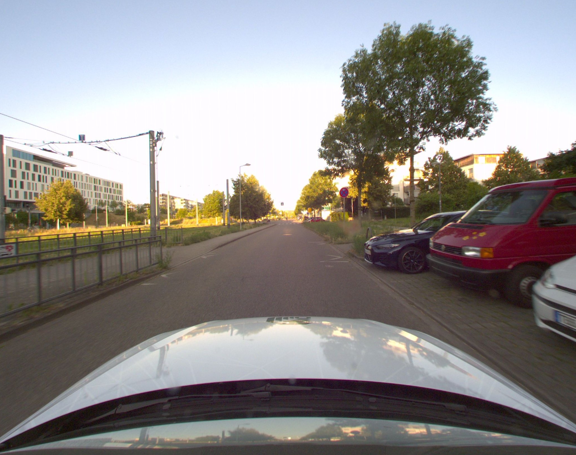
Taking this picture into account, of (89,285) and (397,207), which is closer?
(89,285)

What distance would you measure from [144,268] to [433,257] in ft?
23.8

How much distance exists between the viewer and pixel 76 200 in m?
54.2

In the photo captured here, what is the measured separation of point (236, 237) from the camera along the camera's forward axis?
65.8 feet

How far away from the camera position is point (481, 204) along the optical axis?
17.7 feet

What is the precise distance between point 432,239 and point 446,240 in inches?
18.5

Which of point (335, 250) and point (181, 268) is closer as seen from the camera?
point (181, 268)

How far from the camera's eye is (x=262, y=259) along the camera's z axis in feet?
31.9

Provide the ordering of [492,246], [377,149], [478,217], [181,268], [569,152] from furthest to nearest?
[569,152] → [377,149] → [181,268] → [478,217] → [492,246]

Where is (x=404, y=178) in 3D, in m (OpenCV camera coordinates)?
(26.83, -11.21, 62.39)

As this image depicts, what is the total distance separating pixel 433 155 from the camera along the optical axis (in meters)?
43.5

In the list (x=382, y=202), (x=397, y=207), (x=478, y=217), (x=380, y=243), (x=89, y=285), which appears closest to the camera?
(x=478, y=217)

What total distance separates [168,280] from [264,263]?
9.82 ft

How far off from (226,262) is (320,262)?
125 inches

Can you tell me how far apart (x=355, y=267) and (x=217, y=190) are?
2374 inches

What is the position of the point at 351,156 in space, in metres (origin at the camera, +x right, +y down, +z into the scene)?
(4.73, -5.22, 19.93)

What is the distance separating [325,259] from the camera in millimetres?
9471

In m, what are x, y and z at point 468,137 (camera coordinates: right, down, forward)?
(6.78, -3.34, 10.10)

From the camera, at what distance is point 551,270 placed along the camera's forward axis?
3114 millimetres

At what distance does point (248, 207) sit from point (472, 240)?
42.0 m

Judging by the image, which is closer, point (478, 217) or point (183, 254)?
point (478, 217)

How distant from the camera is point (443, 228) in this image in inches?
215

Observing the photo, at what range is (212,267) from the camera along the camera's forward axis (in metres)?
8.50
